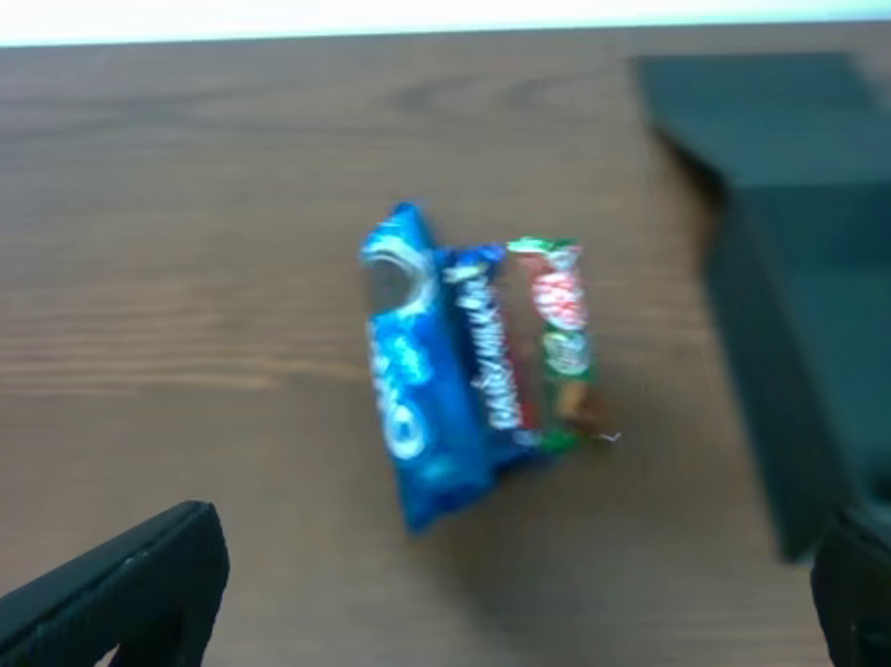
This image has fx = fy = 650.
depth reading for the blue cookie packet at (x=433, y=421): 11.7 in
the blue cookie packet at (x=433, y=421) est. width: 1.7 in
